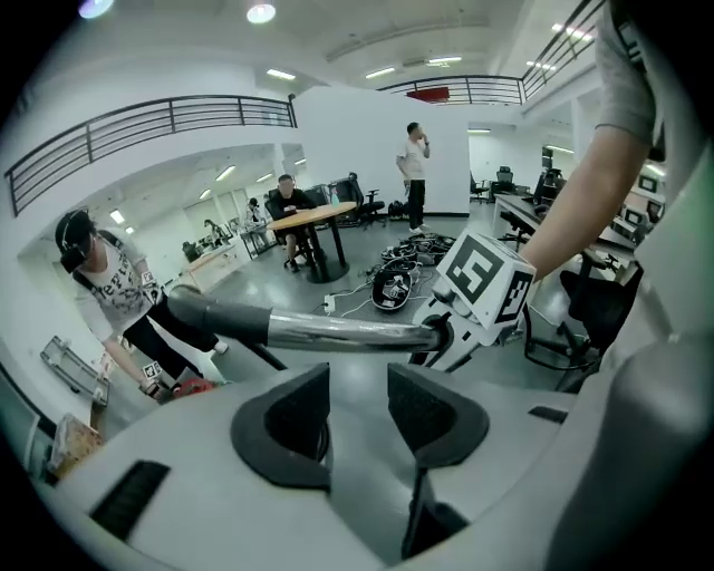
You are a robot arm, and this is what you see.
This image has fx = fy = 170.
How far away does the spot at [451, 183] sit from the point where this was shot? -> I'd estimate 3050 millimetres.
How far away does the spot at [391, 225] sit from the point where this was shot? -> I'd estimate 3316 millimetres.
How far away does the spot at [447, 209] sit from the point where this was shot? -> I'd estimate 3370 millimetres.
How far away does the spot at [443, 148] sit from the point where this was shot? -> I'd estimate 2707 millimetres.
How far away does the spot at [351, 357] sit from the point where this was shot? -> I'd estimate 1051 millimetres.
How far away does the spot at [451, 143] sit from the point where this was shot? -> I'd estimate 2594 millimetres.
